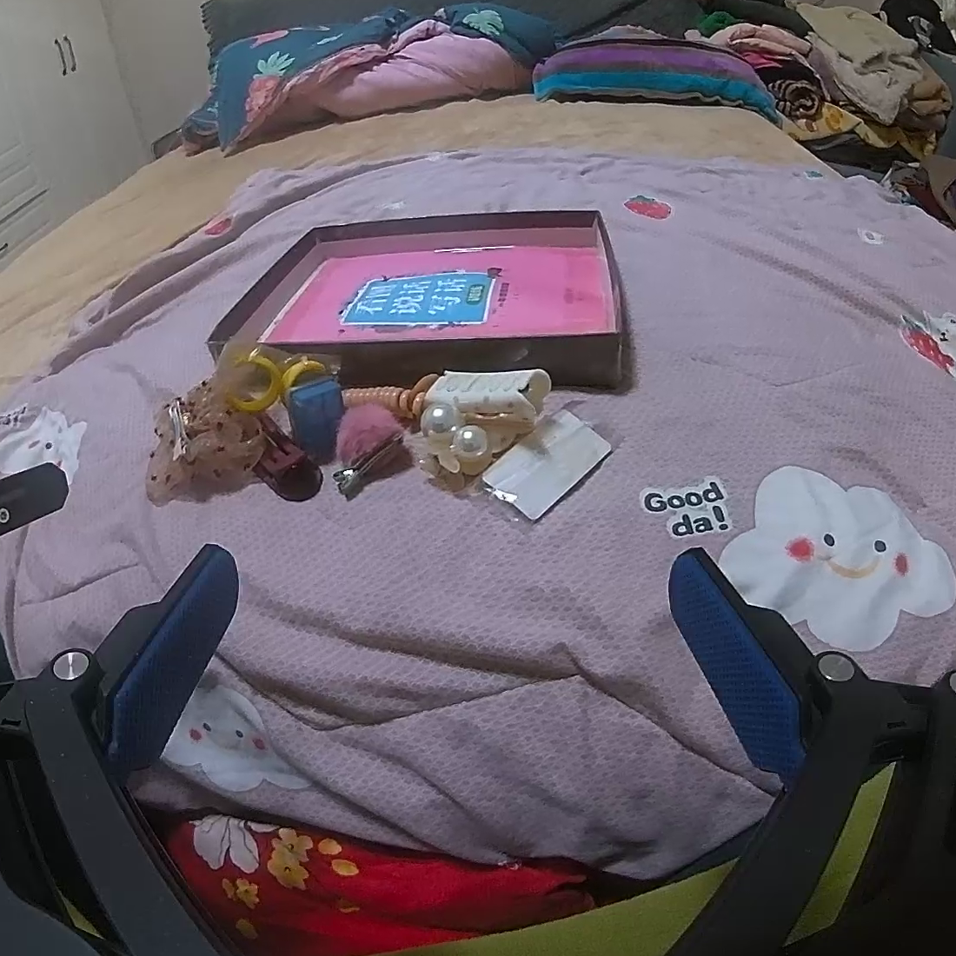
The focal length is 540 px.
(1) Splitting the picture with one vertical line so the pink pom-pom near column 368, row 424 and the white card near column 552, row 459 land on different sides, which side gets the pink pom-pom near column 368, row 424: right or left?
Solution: left
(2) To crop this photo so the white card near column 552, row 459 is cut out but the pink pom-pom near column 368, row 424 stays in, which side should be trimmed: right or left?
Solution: right
